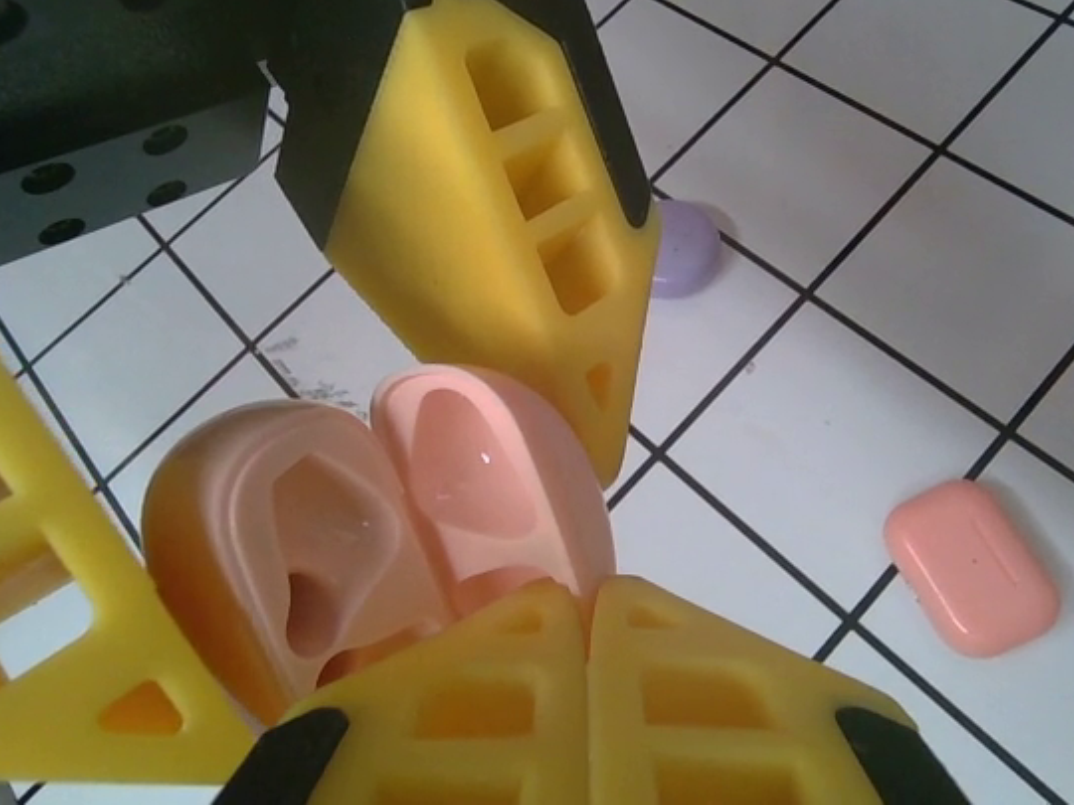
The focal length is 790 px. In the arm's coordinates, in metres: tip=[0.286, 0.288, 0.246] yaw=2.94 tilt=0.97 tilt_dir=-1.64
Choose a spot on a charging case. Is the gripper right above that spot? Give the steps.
Charging case: pixel (333, 527)
Going straight down, the gripper lands at: (704, 715)
Error right in the image ≈ -0.025 m
Error up in the image ≈ 0.008 m
Image right, in the arm's axes = (cos(yaw), sin(yaw)) = (cos(2.94), sin(2.94)) = (-0.980, 0.200)
Image up, in the arm's axes = (-sin(yaw), cos(yaw)) = (-0.200, -0.980)
Move = error right × image right + error up × image up = -0.025 × (-0.980, 0.200) + 0.008 × (-0.200, -0.980) = (0.023, -0.013) m
New position = tip + move = (0.286, 0.288) + (0.023, -0.013) = (0.309, 0.275) m
Length of the move = √(0.023² + (-0.013)²) = 0.026 m
Lined up (within 0.02 m)? 0.026 ≥ 0.02, so no
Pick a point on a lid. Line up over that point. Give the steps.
Lid: pixel (482, 468)
Going straight down, the gripper lands at: (704, 715)
Error right in the image ≈ -0.008 m
Error up in the image ≈ 0.015 m
Image right, in the arm's axes = (cos(yaw), sin(yaw)) = (cos(2.94), sin(2.94)) = (-0.980, 0.200)
Image up, in the arm's axes = (-sin(yaw), cos(yaw)) = (-0.200, -0.980)
Move = error right × image right + error up × image up = -0.008 × (-0.980, 0.200) + 0.015 × (-0.200, -0.980) = (0.005, -0.016) m
New position = tip + move = (0.286, 0.288) + (0.005, -0.016) = (0.291, 0.272) m
Length of the move = √(0.005² + (-0.016)²) = 0.017 m
Lined up already (within 0.02 m)? 0.017 < 0.02, so yes
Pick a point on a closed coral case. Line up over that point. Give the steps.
Closed coral case: pixel (969, 567)
Going straight down, the gripper lands at: (704, 715)
Error right in the image ≈ 0.099 m
Error up in the image ≈ 0.045 m
Image right, in the arm's axes = (cos(yaw), sin(yaw)) = (cos(2.94), sin(2.94)) = (-0.980, 0.200)
Image up, in the arm's axes = (-sin(yaw), cos(yaw)) = (-0.200, -0.980)
Move = error right × image right + error up × image up = 0.099 × (-0.980, 0.200) + 0.045 × (-0.200, -0.980) = (-0.106, -0.024) m
New position = tip + move = (0.286, 0.288) + (-0.106, -0.024) = (0.180, 0.264) m
Length of the move = √((-0.106)² + (-0.024)²) = 0.109 m
Lined up already (within 0.02 m)? 0.109 ≥ 0.02, so no
